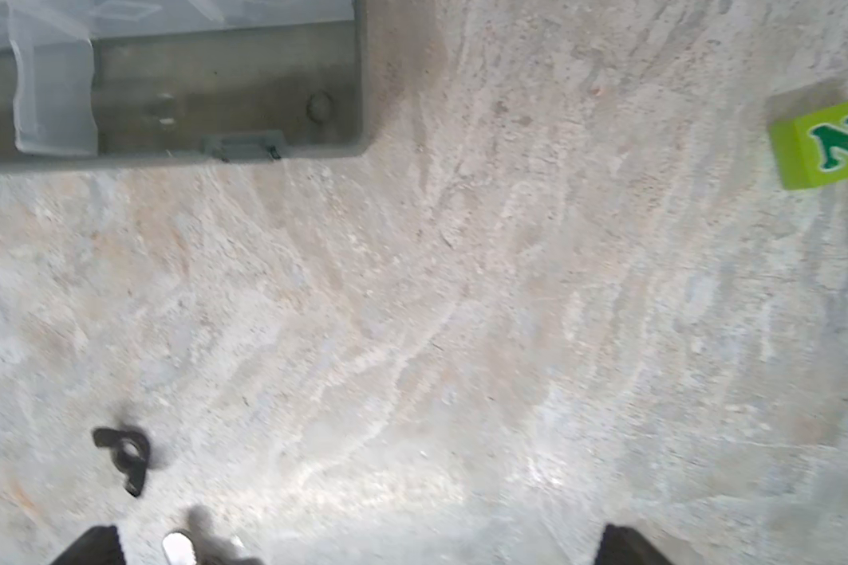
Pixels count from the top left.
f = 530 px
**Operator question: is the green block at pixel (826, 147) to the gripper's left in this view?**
no

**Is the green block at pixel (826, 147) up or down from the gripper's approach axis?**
up

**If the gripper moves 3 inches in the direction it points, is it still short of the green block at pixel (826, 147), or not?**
yes

